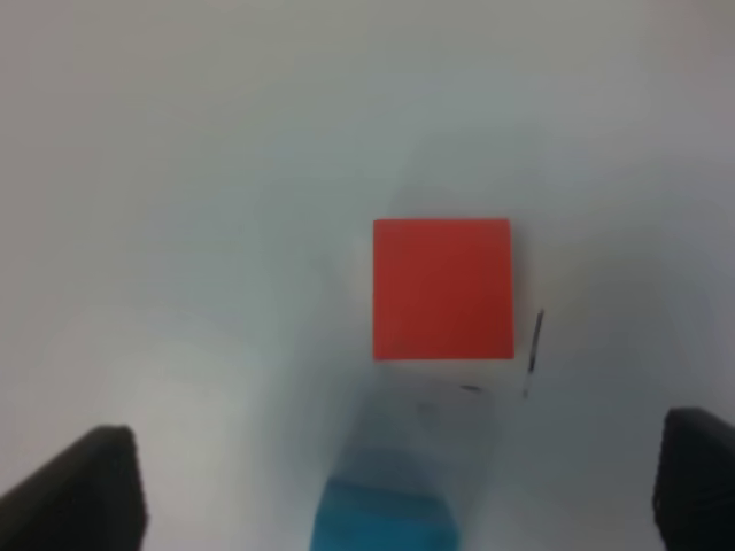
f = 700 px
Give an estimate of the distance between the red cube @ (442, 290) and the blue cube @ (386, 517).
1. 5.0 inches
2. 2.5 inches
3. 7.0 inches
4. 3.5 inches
2
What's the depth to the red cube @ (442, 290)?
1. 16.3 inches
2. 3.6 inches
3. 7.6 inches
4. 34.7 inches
3
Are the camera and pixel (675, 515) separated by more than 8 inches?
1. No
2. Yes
1
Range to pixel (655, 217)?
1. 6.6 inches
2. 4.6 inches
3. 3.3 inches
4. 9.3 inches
4
